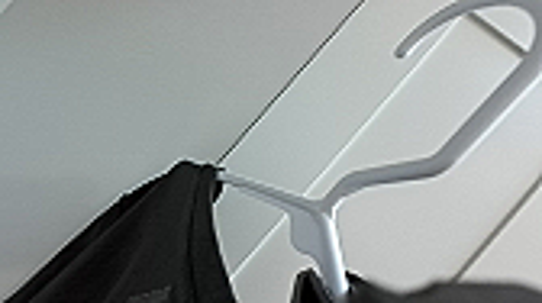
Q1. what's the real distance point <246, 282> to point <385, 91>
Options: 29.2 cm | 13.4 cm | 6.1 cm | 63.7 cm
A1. 29.2 cm

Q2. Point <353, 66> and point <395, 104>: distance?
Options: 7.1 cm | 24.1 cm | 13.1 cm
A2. 7.1 cm

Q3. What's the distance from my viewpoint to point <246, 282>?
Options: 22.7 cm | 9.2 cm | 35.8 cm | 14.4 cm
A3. 35.8 cm

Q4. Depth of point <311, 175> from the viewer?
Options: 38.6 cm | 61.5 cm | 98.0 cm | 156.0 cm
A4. 38.6 cm

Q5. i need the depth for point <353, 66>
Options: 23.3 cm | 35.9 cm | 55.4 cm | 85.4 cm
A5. 35.9 cm

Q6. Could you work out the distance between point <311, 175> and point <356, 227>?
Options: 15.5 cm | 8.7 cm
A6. 8.7 cm

